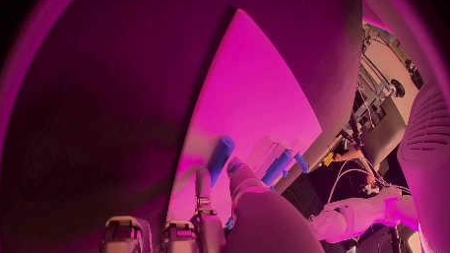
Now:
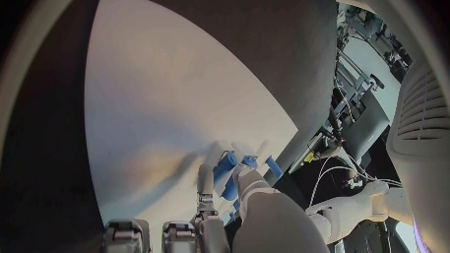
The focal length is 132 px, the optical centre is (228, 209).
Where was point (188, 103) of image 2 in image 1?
[259, 102]
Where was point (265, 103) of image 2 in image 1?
[302, 107]
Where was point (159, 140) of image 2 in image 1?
[234, 125]
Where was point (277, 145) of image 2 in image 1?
[304, 142]
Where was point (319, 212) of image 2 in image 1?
[336, 209]
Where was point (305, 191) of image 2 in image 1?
[322, 190]
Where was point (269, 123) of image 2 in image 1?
[302, 123]
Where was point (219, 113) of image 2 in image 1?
[273, 112]
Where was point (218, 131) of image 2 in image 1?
[269, 125]
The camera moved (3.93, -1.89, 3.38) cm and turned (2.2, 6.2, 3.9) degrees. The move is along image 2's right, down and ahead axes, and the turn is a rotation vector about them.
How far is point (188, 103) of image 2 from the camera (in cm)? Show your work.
In image 1: (259, 102)
Lens distortion: too large to triangulate
Depth by eye: about 7.8 cm
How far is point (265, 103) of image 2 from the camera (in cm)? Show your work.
In image 1: (302, 107)
Lens distortion: too large to triangulate
Depth by eye: about 13.5 cm
